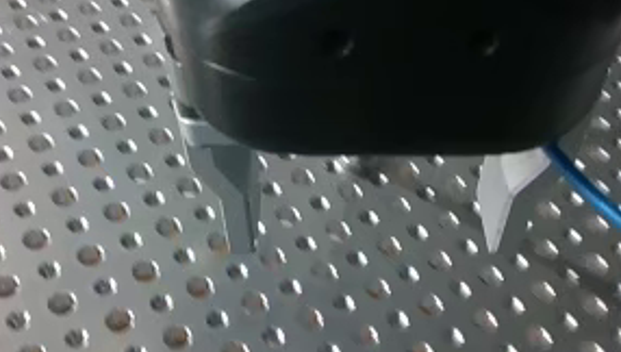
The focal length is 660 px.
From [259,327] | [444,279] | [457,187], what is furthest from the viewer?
[457,187]

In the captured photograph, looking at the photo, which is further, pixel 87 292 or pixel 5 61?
pixel 5 61

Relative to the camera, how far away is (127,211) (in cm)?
24.7

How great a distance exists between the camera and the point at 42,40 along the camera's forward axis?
0.969 feet

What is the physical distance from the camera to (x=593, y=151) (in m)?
0.29

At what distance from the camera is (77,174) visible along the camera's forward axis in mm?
253

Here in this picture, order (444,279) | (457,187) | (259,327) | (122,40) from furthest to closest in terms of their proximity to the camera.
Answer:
(122,40)
(457,187)
(444,279)
(259,327)

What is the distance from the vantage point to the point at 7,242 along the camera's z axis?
233 millimetres

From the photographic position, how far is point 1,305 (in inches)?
8.58

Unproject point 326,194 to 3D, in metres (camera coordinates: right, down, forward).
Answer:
(0.006, 0.007, 0.262)

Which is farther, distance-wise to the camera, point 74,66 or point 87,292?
point 74,66

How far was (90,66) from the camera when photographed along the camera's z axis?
0.947 feet

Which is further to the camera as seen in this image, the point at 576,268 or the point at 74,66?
the point at 74,66

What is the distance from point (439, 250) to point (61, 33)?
0.19 meters

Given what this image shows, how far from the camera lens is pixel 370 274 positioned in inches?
9.51

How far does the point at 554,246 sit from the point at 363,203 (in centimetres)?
7.8

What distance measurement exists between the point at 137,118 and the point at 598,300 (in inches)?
7.67

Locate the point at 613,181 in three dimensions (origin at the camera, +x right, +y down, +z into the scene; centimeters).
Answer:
(13.1, 0.2, 28.4)

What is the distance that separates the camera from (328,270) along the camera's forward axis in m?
0.24

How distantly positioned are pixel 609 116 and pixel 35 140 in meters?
0.25

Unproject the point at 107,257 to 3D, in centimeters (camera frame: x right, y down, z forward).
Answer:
(-7.1, 2.9, 23.3)

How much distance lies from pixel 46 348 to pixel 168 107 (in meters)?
0.11
